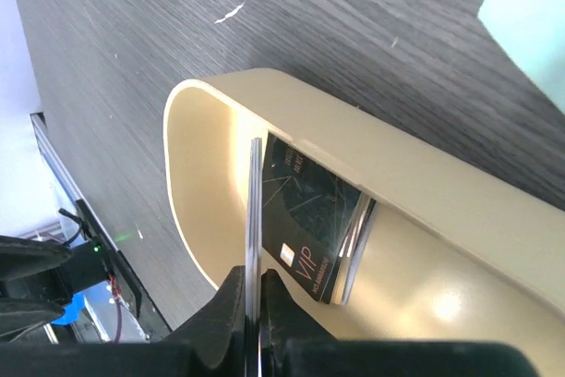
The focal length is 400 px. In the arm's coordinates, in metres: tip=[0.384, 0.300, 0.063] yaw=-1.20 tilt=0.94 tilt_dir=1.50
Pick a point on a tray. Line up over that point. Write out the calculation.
Tray: pixel (428, 176)
Going straight down, the gripper lands at: (324, 240)
Offset right in the image ≈ 0.044 m
Offset up in the image ≈ 0.047 m
Image right, in the arm's axes = (cos(yaw), sin(yaw)) = (cos(-1.20), sin(-1.20)) = (0.362, -0.932)
Image up, in the arm's axes = (-sin(yaw), cos(yaw)) = (0.932, 0.362)
Move = offset right × image right + offset up × image up = 0.044 × (0.362, -0.932) + 0.047 × (0.932, 0.362) = (0.060, -0.024) m
Goal = tip + move = (0.384, 0.300) + (0.060, -0.024) = (0.444, 0.276) m
Length of the move = √(0.060² + (-0.024)²) = 0.065 m
Lined up to begin with (within 0.02 m)? 0.065 ≥ 0.02, so no
